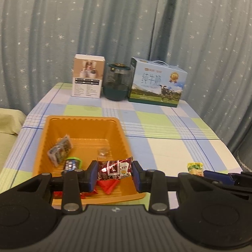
Given the yellow packet seen at column 195, row 168 and the dark green jar seen at column 117, row 81, the farther one from the lens is the dark green jar.
Given the dark red snack packet seen at column 115, row 168 and the white box seen at column 88, row 76, the farther one from the lens is the white box.
Given the cow seen at column 167, row 93 and the orange tray seen at column 83, row 123, the farther one from the lens is the cow.
From where the picture was taken, the grey packet seen at column 60, row 150 is about 34.7 centimetres away.
A gripper closing on the dark green jar seen at column 117, row 81 needs an opening of about 10.0 centimetres.
The actual distance between the orange tray seen at column 83, row 123 and the white box seen at column 88, row 76 is close to 29.5 centimetres.
